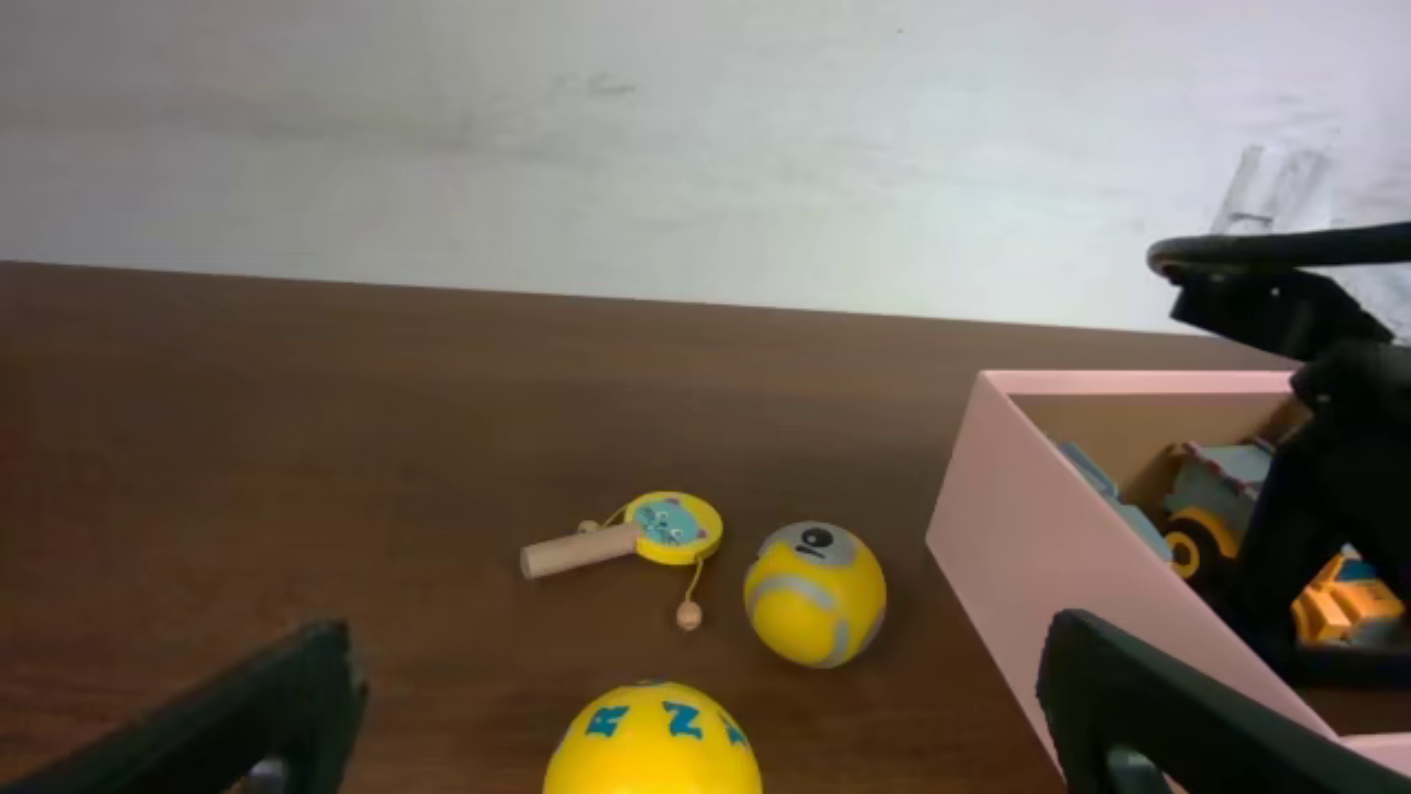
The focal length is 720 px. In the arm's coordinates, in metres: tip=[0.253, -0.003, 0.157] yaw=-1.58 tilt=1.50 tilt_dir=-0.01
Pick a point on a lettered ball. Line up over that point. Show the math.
Lettered ball: pixel (653, 746)
Where the gripper would land: below the image
Gap right in the image: about -0.006 m
Gap up in the image: about 0.056 m
Image right, in the arm's axes = (cos(yaw), sin(yaw)) = (cos(-1.58), sin(-1.58)) = (-0.009, -1.000)
Image up, in the arm's axes = (-sin(yaw), cos(yaw)) = (1.000, -0.009)
Move = gap right * image right + gap up * image up = -0.006 * (-0.009, -1.000) + 0.056 * (1.000, -0.009) = (0.056, 0.005) m
Target = tip + move = (0.253, -0.003) + (0.056, 0.005) = (0.309, 0.002) m
Distance to move = sqrt(0.056^2 + 0.005^2) = 0.056 m
Lined up before moving (within 0.02 m)? 0.056 >= 0.02, so no
